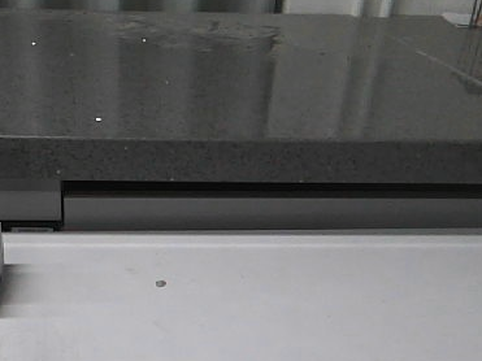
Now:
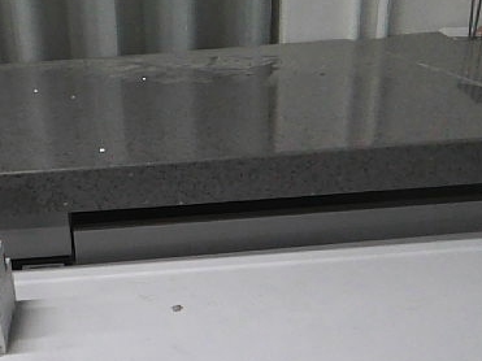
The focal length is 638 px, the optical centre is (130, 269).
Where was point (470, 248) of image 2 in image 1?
[446, 245]
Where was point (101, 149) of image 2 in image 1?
[98, 118]
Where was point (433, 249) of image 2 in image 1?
[410, 243]
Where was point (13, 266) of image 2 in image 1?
[3, 228]
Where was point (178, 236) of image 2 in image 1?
[167, 211]
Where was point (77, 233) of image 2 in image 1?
[67, 199]
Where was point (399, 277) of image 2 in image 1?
[375, 269]
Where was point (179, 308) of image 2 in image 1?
[163, 284]
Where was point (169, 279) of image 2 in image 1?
[155, 254]
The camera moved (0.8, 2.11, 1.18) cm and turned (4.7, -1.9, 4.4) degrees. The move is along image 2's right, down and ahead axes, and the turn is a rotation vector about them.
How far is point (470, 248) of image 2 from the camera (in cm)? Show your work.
Match in image 1: (446, 245)
Lens distortion: small
With the camera's turn undone = (446, 245) rotated by (-4.7, 1.9, -4.4) degrees = (472, 272)
Parallax in y = 272 - 248 = 24 px
Pixels from centre = 272 - 269 = 3 px
Depth = (focal length * move down - pixels from centre * move ahead) / parallax = (638 * 2.11 - 3 * 1.18) / 24 = (1346.18 - 3.54) / 24 = 1342.64 / 24 = 55.9 cm
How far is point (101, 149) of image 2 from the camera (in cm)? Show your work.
Match in image 1: (98, 118)
Lens distortion: small
With the camera's turn undone = (98, 118) rotated by (-4.7, 1.9, -4.4) degrees = (110, 174)
Parallax in y = 174 - 149 = 25 px
Pixels from centre = 174 - 269 = -95 px
Depth = (focal length * move down - pixels from centre * move ahead) / parallax = (638 * 2.11 - (-95) * 1.18) / 25 = (1346.18 - (-112.1)) / 25 = 1458.28 / 25 = 58.3 cm
